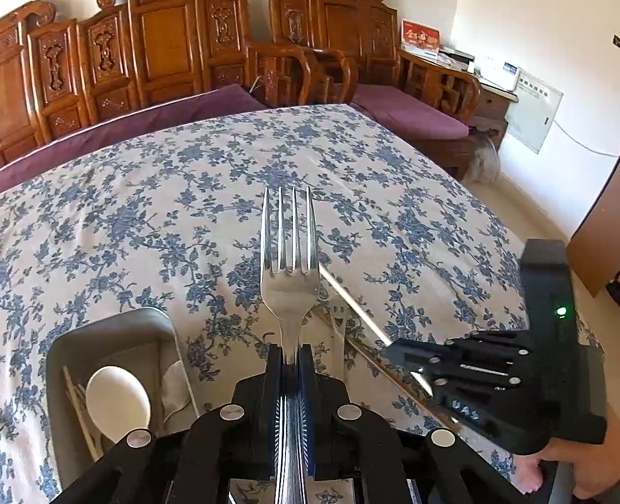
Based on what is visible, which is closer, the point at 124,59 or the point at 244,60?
the point at 124,59

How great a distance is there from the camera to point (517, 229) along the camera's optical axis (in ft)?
4.37

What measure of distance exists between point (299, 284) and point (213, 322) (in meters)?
0.16

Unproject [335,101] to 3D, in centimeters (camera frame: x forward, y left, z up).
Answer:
(86.2, -8.4, 47.2)

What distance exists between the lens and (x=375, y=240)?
1.217 ft

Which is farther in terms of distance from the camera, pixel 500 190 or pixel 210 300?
pixel 500 190

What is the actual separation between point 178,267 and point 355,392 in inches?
8.82

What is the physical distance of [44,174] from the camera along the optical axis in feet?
1.43

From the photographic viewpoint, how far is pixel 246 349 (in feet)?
0.83

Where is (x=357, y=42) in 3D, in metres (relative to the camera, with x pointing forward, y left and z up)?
(1.224, -0.250, 1.046)

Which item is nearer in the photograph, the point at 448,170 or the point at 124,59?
the point at 124,59

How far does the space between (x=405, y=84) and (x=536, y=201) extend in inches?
39.42

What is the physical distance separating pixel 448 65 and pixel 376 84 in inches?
16.02

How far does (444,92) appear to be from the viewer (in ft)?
3.88

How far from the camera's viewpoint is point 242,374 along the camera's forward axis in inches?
9.32

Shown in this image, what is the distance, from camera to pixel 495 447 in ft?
0.66

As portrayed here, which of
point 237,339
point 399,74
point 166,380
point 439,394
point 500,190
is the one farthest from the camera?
point 500,190

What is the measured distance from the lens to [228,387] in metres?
0.23

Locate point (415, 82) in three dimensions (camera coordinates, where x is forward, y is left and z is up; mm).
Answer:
(1308, -550, 880)

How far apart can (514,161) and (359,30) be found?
3.776 feet

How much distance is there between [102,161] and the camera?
465mm

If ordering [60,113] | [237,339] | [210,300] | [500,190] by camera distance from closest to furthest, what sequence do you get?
[237,339], [210,300], [60,113], [500,190]

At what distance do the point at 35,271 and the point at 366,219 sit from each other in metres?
0.46
